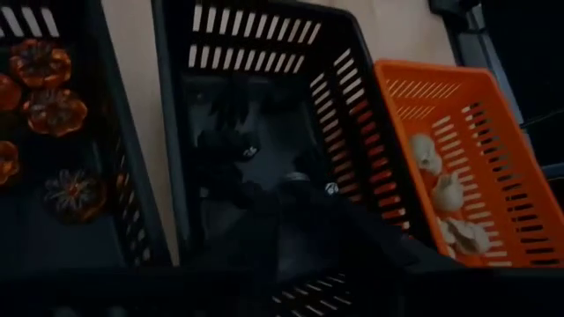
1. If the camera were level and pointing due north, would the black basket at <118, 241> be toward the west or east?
west
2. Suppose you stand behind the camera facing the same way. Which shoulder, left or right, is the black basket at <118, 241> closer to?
left
